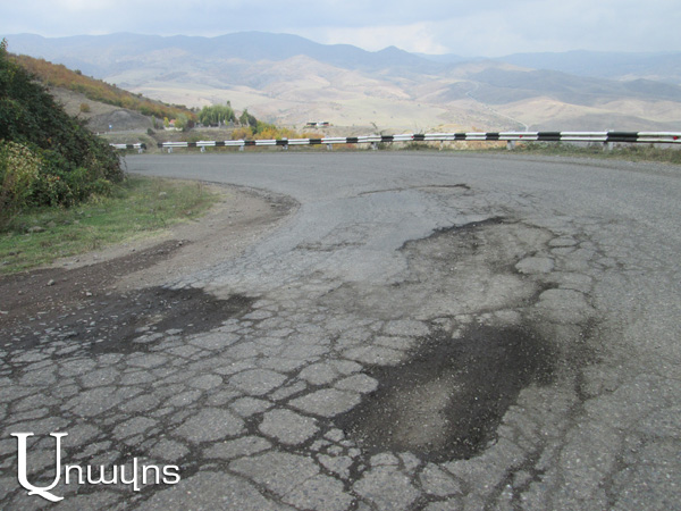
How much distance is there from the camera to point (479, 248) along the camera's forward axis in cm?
626

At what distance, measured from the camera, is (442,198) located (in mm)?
9555

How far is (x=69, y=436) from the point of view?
2.93 metres

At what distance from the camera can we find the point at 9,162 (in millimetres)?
9445

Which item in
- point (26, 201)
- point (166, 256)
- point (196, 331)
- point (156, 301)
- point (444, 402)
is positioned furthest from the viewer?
point (26, 201)

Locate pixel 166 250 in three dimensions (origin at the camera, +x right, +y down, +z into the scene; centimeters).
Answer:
(-273, -8, 758)

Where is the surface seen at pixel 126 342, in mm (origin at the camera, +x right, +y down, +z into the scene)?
(-1875, 761, 4234)

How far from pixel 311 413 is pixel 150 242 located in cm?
607

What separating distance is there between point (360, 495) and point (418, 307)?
2386 millimetres

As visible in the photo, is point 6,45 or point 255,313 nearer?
point 255,313

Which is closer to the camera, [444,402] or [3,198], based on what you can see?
[444,402]

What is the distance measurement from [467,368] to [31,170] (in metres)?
9.95

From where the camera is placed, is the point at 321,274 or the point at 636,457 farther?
the point at 321,274

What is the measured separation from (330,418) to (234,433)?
584 mm

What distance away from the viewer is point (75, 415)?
3.15 meters

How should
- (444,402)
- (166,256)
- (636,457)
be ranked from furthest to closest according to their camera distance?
(166,256)
(444,402)
(636,457)

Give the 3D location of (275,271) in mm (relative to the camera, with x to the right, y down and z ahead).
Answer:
(-804, 203, 5949)

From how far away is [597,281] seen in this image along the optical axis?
4906mm

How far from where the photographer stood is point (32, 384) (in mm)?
3578

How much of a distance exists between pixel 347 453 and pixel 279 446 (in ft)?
1.29

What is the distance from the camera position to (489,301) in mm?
4594

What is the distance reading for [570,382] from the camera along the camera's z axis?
3234 mm

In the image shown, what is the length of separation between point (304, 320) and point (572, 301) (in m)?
2.49
